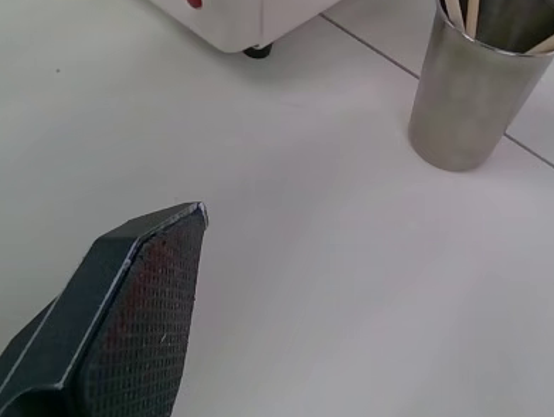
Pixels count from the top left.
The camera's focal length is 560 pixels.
Give me the range from the camera to the spot at 186,221. Give it in millimetres. Roughly is fine.
Answer:
95
whats closer to the camera the spot at 224,92 or the spot at 94,348
Answer:
spot at 94,348
Estimate the real-world distance between the spot at 99,24 and the spot at 72,118. Give it in millimetres. Roughly is fine.
Answer:
78
quick check: the spot at 72,118 or the spot at 136,353 closer to cam?
Answer:
spot at 136,353
Which is the far one, the spot at 99,24 or the spot at 132,413?
Answer:
spot at 99,24
